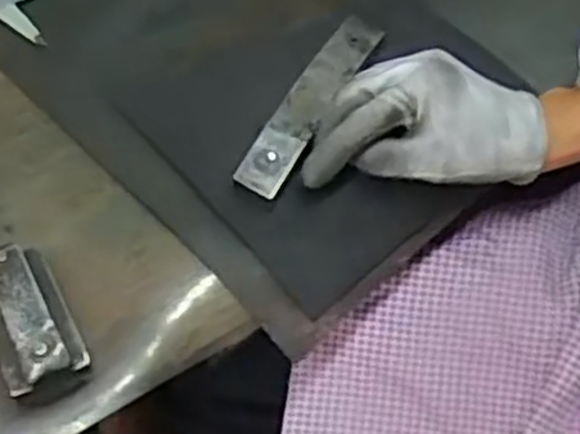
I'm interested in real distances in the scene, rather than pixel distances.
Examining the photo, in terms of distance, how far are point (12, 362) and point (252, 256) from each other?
5.72 inches

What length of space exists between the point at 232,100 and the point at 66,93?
0.332 ft

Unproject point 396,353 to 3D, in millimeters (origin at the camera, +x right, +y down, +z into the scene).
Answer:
(67, 86, 554)

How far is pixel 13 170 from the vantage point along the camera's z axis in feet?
1.600

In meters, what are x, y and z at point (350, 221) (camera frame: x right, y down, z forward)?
(0.034, 0.002, 0.493)

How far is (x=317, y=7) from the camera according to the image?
57.2 centimetres

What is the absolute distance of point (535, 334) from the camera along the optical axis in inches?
21.20

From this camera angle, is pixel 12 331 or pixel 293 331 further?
pixel 293 331

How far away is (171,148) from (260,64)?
0.089m

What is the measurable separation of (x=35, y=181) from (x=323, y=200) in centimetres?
16.7

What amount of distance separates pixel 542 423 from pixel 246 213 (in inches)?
8.32

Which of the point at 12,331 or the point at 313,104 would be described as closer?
the point at 12,331

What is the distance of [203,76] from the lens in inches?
20.88

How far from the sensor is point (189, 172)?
0.495 meters

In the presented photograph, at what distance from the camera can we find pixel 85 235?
48.0 centimetres

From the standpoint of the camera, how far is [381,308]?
21.99 inches

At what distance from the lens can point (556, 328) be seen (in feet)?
1.753

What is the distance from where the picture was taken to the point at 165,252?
0.483 m

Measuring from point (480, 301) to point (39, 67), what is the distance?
0.314 meters

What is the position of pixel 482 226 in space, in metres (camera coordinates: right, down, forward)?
(0.125, 0.006, 0.564)

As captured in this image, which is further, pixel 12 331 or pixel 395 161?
pixel 395 161
